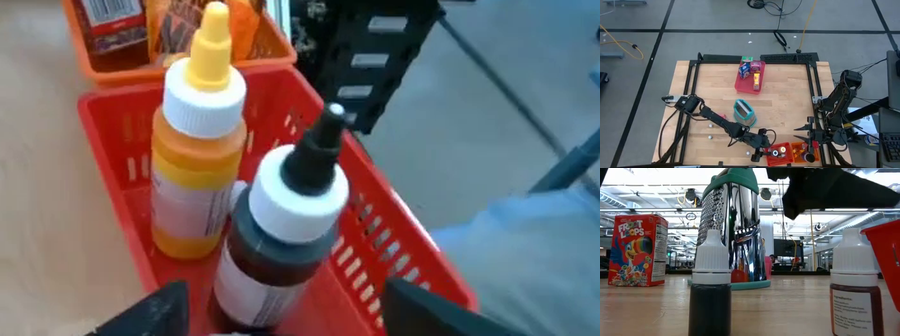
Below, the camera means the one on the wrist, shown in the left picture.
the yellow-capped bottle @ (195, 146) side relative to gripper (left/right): left
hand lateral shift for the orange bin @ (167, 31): left: 5.3 cm
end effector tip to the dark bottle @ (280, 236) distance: 1.9 cm
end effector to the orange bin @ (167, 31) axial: 15.3 cm
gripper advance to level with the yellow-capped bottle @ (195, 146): 4.5 cm
